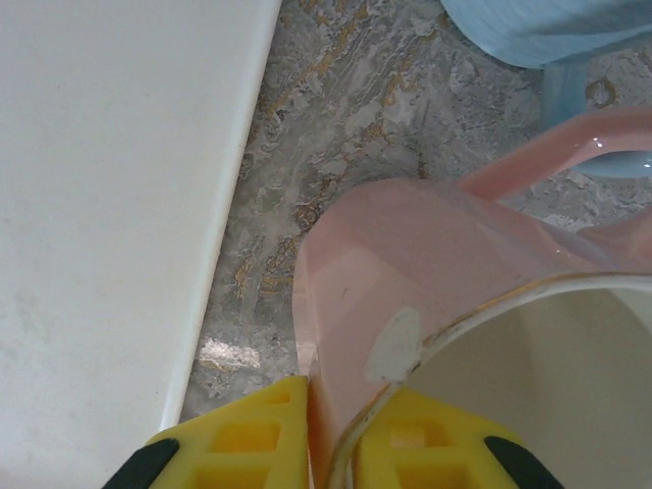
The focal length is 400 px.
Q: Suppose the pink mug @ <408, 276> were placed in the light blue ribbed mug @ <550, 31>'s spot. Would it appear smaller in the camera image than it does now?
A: Yes.
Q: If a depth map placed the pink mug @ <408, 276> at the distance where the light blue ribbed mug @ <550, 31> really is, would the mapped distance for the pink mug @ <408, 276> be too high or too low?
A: Too high.
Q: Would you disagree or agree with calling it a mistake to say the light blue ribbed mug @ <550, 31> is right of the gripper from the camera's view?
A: Disagree.
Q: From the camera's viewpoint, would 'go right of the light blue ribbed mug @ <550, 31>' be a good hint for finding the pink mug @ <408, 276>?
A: No.
